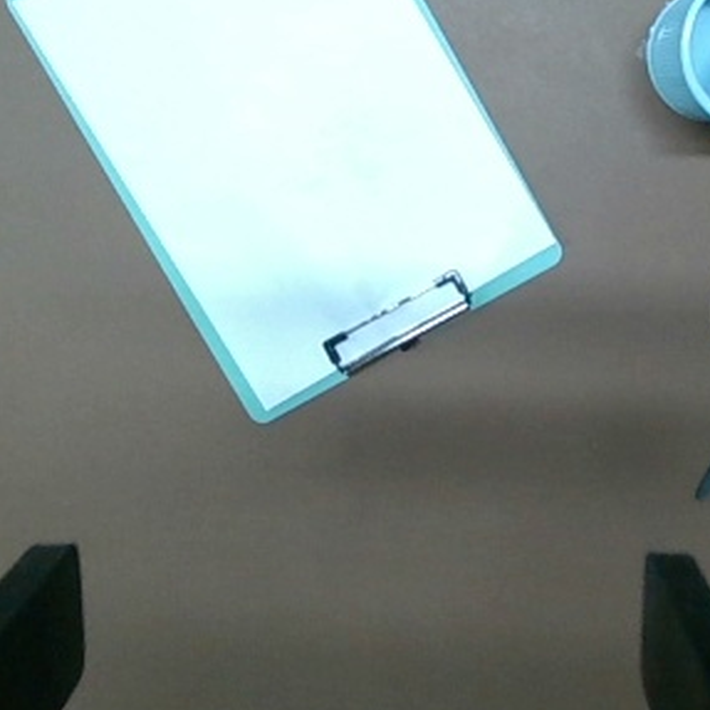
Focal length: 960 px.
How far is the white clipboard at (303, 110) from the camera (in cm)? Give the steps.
Actual size ≈ 22.1 cm
Edges: (130, 210), (441, 32)
Size in pixels = √((441 − 130)² + (210 − 32)²) = 358 px
Depth = focal length × actual size ÷ size in pixels = 960 × 22.1 ÷ 358 = 59.3 cm
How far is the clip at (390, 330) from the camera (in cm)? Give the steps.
Actual size ≈ 9.3 cm
Edges: (335, 362), (466, 288)
Size in pixels = √((466 − 335)² + (362 − 288)²) = 150 px
Depth = focal length × actual size ÷ size in pixels = 960 × 9.3 ÷ 150 = 59.5 cm
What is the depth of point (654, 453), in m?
0.600
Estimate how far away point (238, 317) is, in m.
0.597
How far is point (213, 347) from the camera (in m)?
0.600
